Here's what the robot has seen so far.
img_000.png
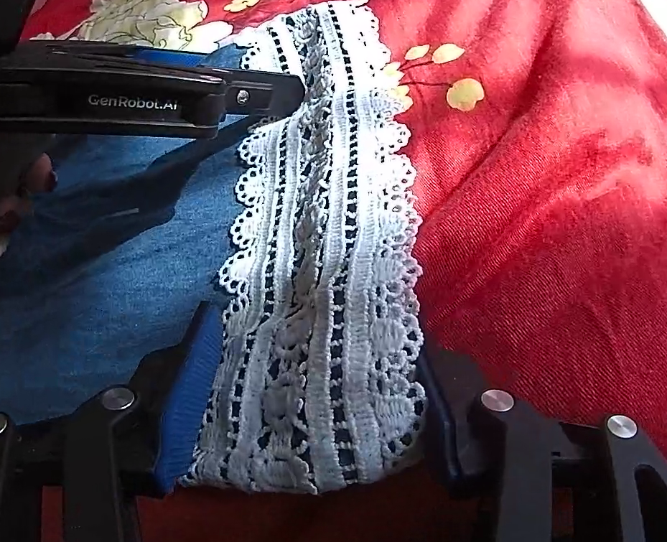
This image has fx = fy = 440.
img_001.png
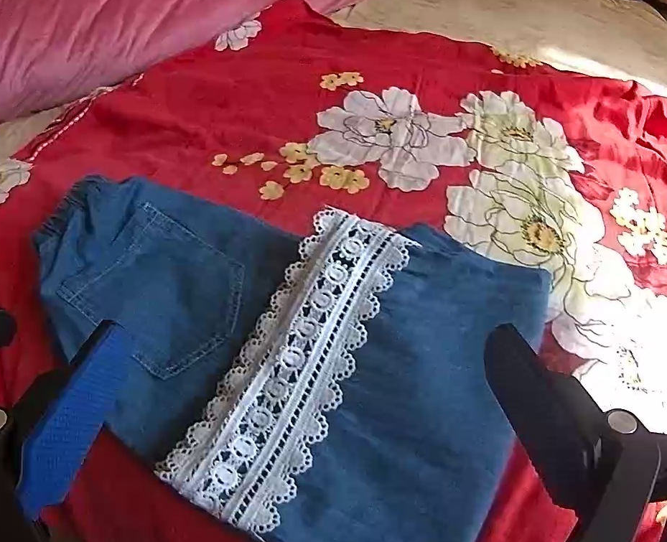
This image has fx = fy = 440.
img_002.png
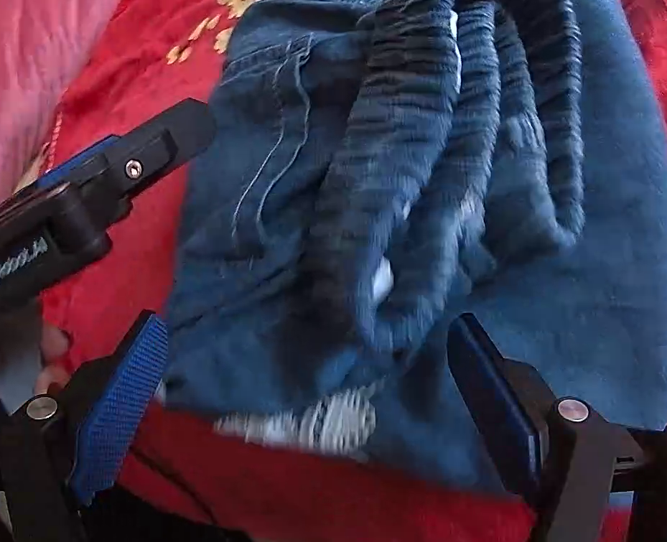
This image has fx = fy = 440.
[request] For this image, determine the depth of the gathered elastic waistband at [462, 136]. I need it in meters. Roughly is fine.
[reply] ~0.11 meters
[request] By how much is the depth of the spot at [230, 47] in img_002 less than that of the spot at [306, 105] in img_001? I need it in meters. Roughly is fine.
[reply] 0.27 meters
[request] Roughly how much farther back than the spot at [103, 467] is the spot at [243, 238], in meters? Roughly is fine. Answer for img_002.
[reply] ~0.07 meters
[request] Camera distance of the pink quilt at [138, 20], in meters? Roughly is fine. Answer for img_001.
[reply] ~0.52 meters
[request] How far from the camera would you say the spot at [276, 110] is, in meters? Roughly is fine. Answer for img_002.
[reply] ~0.15 meters
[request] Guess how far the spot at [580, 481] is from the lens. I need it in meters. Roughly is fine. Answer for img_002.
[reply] ~0.06 meters
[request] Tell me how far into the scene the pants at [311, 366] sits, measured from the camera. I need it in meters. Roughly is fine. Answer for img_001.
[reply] ~0.25 meters
